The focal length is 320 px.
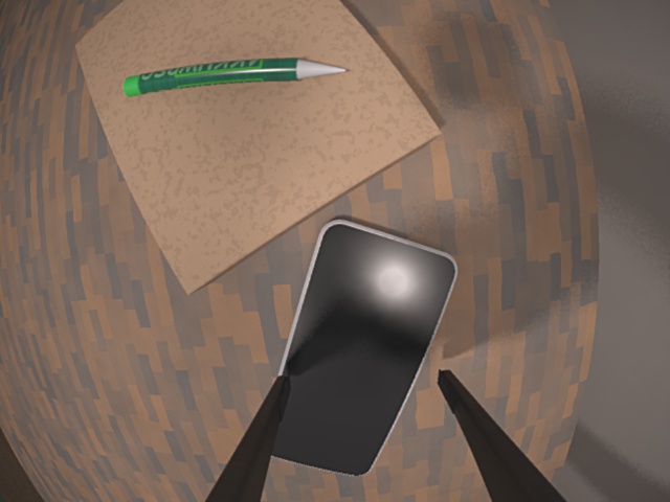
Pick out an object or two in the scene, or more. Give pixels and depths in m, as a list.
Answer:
- pen [226,74]: 0.118 m
- phone [358,344]: 0.166 m
- box [245,135]: 0.131 m

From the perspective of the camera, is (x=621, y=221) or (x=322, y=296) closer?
(x=322, y=296)

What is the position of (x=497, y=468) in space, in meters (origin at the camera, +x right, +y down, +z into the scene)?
(0.054, 0.072, 0.078)

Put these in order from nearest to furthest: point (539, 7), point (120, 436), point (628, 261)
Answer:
1. point (539, 7)
2. point (120, 436)
3. point (628, 261)

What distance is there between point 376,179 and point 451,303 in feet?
0.268

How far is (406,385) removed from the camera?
168 millimetres

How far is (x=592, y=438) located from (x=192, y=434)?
77.6 cm

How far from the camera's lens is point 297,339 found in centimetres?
16.6

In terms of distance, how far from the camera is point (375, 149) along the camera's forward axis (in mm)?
131

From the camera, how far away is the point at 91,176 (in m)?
0.166

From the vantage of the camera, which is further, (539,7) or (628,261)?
(628,261)

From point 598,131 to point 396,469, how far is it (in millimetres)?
635

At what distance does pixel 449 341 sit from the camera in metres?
0.173

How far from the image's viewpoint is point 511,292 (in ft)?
0.558

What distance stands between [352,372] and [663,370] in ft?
1.837

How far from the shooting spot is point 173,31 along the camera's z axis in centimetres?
12.4

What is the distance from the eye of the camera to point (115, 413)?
0.605 ft

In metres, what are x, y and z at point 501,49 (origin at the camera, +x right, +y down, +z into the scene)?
(0.106, -0.128, 0.154)
